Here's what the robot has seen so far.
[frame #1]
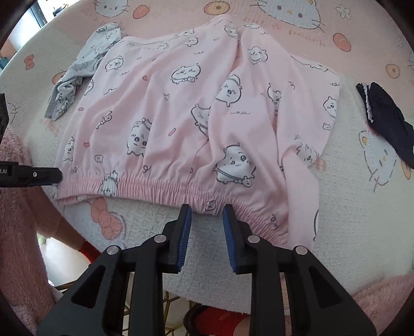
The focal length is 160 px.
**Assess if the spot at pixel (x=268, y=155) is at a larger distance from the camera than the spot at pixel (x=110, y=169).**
No

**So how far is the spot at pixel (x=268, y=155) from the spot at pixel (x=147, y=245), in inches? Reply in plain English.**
The spot at pixel (x=268, y=155) and the spot at pixel (x=147, y=245) are 4.1 inches apart.

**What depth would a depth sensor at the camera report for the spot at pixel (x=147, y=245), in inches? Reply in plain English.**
The estimated depth of the spot at pixel (x=147, y=245) from the camera is 2.7 inches.

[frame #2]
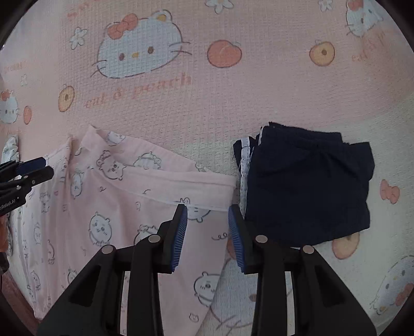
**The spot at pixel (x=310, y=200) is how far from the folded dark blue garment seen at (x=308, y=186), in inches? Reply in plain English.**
The folded dark blue garment seen at (x=308, y=186) and the spot at pixel (x=310, y=200) sit about 0.7 inches from each other.

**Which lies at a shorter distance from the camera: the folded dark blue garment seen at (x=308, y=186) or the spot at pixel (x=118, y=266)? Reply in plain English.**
Between the folded dark blue garment seen at (x=308, y=186) and the spot at pixel (x=118, y=266), the one closer to the camera is the spot at pixel (x=118, y=266).

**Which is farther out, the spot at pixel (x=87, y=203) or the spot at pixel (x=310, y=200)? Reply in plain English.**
Of the pair the spot at pixel (x=87, y=203) and the spot at pixel (x=310, y=200), the one farther out is the spot at pixel (x=87, y=203).

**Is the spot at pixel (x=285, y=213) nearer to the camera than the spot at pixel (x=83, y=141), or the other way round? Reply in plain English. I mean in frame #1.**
The nearer to the camera, of the spot at pixel (x=83, y=141) and the spot at pixel (x=285, y=213), is the spot at pixel (x=285, y=213).

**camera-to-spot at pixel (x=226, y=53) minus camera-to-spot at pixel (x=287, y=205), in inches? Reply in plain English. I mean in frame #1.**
Subtracting the depth of the spot at pixel (x=287, y=205) from that of the spot at pixel (x=226, y=53) gives 2.8 inches.

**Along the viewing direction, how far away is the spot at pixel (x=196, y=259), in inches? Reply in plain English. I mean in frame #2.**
Seen from the camera, the spot at pixel (x=196, y=259) lies at a depth of 5.9 inches.

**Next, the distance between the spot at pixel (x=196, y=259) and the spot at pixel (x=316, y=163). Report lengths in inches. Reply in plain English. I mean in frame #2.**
Measured in 3D, the distance from the spot at pixel (x=196, y=259) to the spot at pixel (x=316, y=163) is 7.0 inches.

